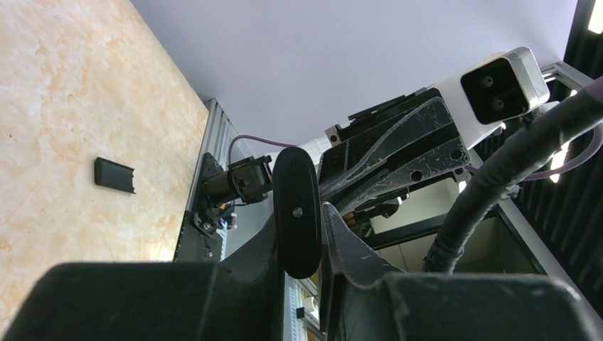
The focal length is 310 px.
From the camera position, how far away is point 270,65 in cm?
78.6

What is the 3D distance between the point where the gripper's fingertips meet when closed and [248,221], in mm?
670

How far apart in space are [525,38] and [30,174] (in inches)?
41.14

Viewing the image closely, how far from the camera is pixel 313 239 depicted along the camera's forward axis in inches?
3.91

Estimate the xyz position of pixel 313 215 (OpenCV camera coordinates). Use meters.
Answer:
(0.002, 0.015, 0.100)

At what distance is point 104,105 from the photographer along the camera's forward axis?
17.61 inches

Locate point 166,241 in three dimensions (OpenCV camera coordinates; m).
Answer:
(-0.220, 0.111, 0.480)

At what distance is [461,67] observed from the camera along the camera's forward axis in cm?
83.7

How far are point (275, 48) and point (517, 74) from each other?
0.64 metres

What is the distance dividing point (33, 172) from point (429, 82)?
872 millimetres

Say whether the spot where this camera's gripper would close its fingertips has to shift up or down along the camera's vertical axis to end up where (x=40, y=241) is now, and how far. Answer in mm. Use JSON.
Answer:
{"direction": "down", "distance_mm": 52}

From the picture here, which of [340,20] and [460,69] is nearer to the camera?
[340,20]

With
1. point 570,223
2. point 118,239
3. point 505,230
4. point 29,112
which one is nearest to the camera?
point 29,112

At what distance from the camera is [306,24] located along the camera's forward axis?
28.43 inches

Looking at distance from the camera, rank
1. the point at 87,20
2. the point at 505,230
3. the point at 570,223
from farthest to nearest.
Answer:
the point at 505,230 > the point at 570,223 > the point at 87,20

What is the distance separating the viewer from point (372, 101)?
2.927 ft

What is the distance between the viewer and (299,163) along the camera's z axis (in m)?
0.10

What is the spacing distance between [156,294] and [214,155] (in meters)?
0.73

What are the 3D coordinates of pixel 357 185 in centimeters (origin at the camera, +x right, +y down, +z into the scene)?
(3.4, 1.0, 20.8)

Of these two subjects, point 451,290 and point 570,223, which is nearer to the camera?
point 451,290

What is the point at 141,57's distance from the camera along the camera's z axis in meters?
0.58

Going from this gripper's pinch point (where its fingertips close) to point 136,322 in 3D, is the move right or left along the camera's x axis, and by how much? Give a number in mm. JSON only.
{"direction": "left", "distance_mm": 17}

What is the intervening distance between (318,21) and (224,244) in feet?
1.79

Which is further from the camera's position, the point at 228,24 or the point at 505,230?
the point at 505,230

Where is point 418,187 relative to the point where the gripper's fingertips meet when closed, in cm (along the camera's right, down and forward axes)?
(9.4, -0.5, 10.7)

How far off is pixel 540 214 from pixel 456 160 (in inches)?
166.84

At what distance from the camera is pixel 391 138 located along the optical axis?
8.60 inches
